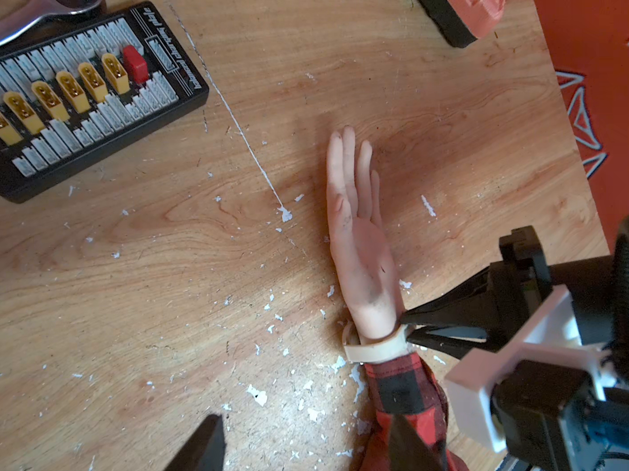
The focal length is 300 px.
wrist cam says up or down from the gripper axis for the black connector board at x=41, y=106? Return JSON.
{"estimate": "up"}
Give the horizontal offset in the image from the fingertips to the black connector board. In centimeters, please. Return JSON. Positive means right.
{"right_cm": -15.6}
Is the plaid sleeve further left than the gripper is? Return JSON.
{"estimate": false}
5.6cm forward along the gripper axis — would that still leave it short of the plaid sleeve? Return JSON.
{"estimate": true}
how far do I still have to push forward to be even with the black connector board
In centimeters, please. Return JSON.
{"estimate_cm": 13.5}
